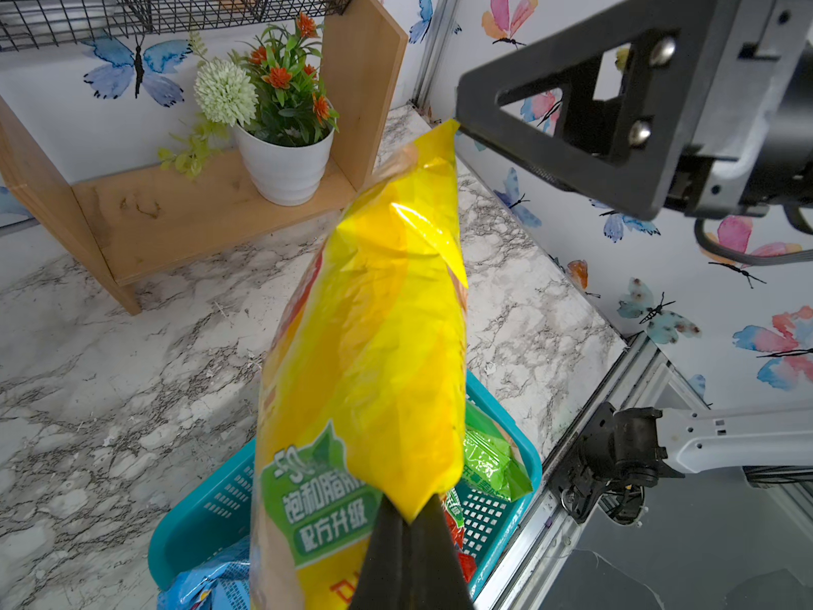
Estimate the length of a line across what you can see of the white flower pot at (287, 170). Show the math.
Real span ~ 10.1 cm
Edges: (245, 165), (325, 168)
Span in the image = sqrt((325 - 245)**2 + (168 - 165)**2) = 80 px
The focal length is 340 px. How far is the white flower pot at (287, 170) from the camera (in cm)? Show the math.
Depth = focal length * real span / span in the image = 340 * 10.1 / 80 = 42.9 cm
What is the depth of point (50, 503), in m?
0.360
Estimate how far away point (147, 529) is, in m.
0.374
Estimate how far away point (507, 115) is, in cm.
11.7
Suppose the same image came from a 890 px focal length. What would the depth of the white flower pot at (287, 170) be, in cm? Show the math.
Depth = focal length * real span / span in the image = 890 * 10.1 / 80 = 112.4 cm
